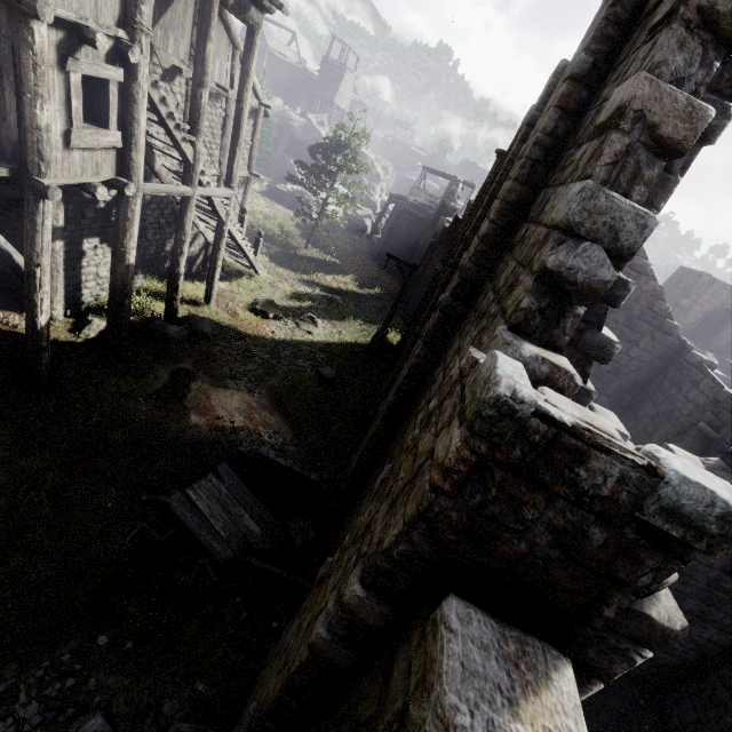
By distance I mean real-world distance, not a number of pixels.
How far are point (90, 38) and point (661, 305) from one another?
18.4 meters

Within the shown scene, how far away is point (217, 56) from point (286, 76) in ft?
146

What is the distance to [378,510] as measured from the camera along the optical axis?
10.2ft

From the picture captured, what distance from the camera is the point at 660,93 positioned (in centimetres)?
325

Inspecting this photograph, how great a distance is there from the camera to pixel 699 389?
42.0 ft

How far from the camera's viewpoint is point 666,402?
45.7 feet

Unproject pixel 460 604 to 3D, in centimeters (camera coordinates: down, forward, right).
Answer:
(128, 196, 51)

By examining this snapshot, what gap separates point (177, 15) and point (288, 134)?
27.6 meters

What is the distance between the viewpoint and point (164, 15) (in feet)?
34.3

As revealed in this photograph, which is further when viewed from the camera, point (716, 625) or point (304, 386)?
point (304, 386)

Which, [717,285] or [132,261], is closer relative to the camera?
[132,261]

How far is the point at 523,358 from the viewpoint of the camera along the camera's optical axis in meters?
3.20

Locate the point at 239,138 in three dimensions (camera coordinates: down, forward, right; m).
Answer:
(-7.78, 12.55, -4.33)

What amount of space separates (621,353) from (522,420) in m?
16.7

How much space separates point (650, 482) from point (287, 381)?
42.4 feet

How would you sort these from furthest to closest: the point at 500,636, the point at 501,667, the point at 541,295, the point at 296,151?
the point at 296,151
the point at 541,295
the point at 500,636
the point at 501,667

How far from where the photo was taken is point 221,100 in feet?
46.4

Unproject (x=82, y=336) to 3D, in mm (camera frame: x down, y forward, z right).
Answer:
(-898, 11266, -8713)

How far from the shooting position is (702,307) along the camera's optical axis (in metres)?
28.0

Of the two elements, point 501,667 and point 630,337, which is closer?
point 501,667

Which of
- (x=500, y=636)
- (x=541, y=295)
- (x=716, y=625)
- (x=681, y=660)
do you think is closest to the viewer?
(x=500, y=636)

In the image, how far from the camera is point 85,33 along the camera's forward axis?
6.80 meters

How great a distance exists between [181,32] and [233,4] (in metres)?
2.61
